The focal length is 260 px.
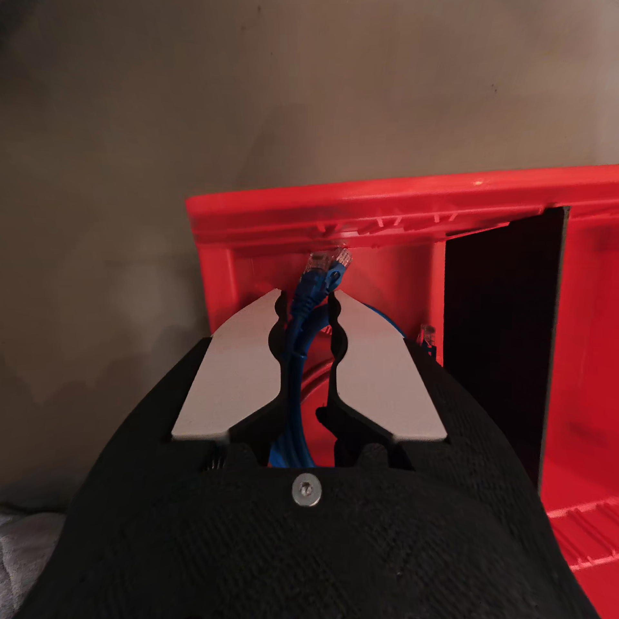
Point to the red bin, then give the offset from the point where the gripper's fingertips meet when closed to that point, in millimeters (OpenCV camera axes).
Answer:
(368,201), offset (18, -24, -69)

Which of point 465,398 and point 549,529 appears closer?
point 549,529

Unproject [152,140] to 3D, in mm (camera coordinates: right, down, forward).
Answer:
(-91, -98, 151)

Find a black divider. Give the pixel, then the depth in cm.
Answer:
(496, 335), 14.0 cm

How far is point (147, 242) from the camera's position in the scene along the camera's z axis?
161 millimetres

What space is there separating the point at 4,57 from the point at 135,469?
220 millimetres

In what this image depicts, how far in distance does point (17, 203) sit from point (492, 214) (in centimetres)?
24.9

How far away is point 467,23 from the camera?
160mm

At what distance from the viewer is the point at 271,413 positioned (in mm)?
70

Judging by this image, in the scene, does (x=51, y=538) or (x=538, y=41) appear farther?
(x=51, y=538)

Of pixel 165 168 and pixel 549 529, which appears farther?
pixel 165 168

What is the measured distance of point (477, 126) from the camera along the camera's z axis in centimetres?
17.3

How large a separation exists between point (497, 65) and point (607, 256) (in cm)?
15.8

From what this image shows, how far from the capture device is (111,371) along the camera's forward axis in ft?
0.57

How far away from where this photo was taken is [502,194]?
0.09 m

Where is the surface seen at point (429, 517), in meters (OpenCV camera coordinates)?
(0.021, 0.037, 0.046)

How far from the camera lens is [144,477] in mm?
55

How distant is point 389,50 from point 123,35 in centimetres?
15.0

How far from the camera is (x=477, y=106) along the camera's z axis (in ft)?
0.56
